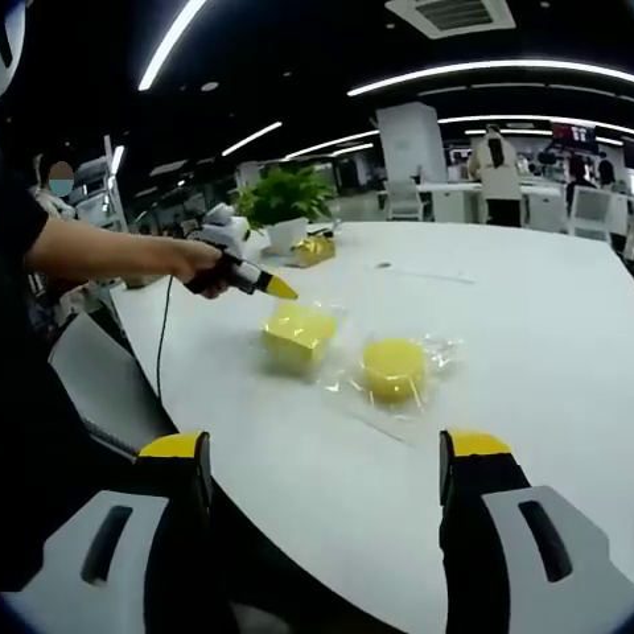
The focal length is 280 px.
If a person described the yellow silicone block seen at (392, 362) as being to the left of the potted plant here, did they make an error?
yes

Suppose someone stood far beyond both objects, looking straight back toward the camera. Which would be farther from them, the potted plant or the yellow silicone block seen at (392, 362)?
the yellow silicone block

Of the potted plant and the yellow silicone block seen at (392, 362), is the yellow silicone block seen at (392, 362) the one that isn't nearer the camera?
no

If the camera were pointing due north, would the potted plant be east or west of the yellow silicone block seen at (392, 362)?
west

